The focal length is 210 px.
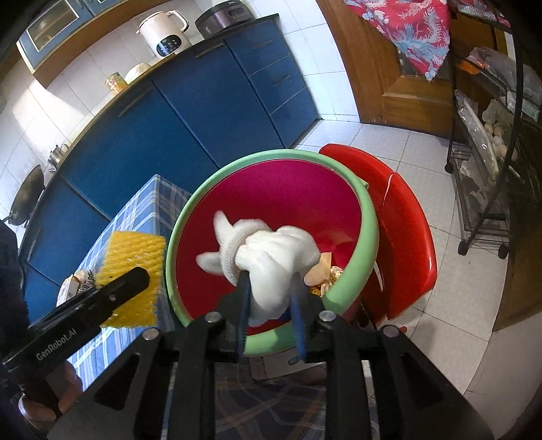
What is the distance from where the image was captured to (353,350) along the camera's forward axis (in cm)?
5.7

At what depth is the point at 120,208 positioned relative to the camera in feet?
2.050

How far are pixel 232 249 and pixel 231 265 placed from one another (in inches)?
0.41

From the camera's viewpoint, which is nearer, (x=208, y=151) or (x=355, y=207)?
(x=355, y=207)

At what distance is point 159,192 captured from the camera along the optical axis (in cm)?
36.7

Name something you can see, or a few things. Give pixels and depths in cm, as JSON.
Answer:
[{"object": "red stool", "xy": [402, 230], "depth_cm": 20.4}, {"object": "balled white glove", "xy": [271, 257], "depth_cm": 12.0}]

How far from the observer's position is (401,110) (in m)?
0.801

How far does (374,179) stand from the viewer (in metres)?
0.241

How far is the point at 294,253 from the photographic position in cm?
12.3

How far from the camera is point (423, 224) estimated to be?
172mm

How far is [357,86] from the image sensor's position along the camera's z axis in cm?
84.5

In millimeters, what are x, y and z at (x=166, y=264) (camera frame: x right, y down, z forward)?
(-129, 50, 233)

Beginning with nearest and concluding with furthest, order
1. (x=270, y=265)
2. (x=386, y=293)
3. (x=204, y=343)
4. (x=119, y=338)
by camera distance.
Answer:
1. (x=204, y=343)
2. (x=270, y=265)
3. (x=119, y=338)
4. (x=386, y=293)

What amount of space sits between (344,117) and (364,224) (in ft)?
4.070

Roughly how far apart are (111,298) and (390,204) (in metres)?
0.292

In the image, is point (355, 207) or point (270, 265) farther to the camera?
point (355, 207)

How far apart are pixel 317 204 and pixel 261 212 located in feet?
0.305

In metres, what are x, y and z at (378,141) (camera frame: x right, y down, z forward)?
(0.571, -0.435, 0.924)
